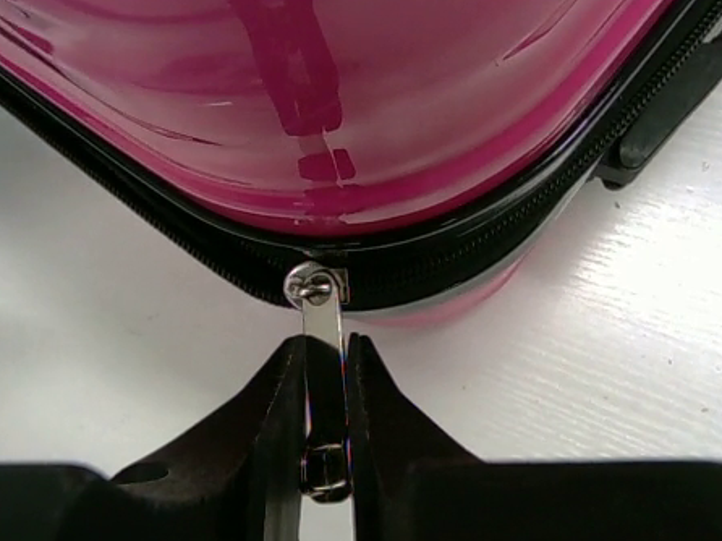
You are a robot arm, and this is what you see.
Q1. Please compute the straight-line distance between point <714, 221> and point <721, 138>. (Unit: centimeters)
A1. Around 3.5 centimetres

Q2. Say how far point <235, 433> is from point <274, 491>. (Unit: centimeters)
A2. Around 1.0 centimetres

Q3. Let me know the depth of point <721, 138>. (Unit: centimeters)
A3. Around 26.0 centimetres

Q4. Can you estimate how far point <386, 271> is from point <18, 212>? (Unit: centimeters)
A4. Around 24.6 centimetres

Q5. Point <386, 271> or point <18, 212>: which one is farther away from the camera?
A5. Point <18, 212>

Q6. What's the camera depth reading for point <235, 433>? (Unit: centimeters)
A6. Around 8.8 centimetres

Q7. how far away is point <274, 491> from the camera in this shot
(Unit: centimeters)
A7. Around 8.4 centimetres

